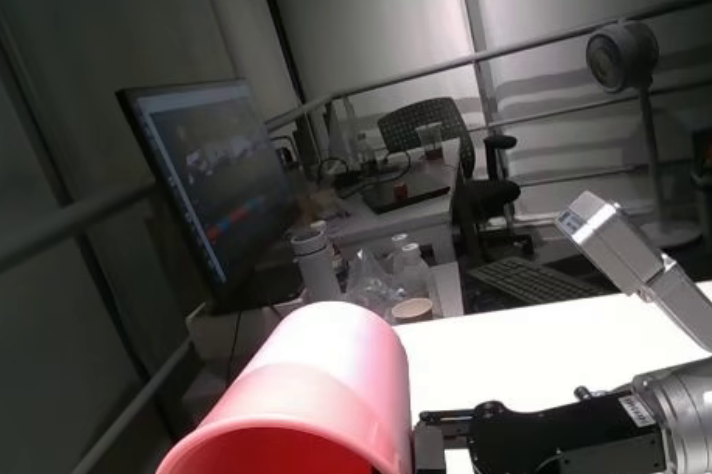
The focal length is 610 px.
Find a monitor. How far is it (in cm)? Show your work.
Pixel: (201, 134)
Edges: (179, 86), (261, 255)
Apparent span = √((261 - 179)² + (255 - 86)²) = 188 px
True span ≈ 36.3 cm
Distance from the camera = focal length × true span / apparent span = 610 × 36.3 / 188 = 117.8 cm
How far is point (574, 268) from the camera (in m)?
2.661
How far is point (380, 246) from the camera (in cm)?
158.1
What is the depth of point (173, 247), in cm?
133.9
